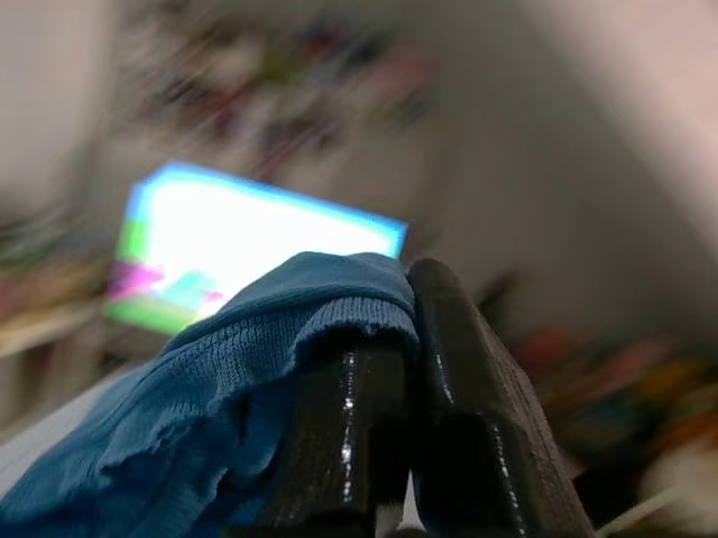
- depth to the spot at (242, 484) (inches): 3
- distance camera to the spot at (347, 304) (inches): 3
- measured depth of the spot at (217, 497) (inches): 3
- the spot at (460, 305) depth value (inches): 3
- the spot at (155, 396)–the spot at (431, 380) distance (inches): 2
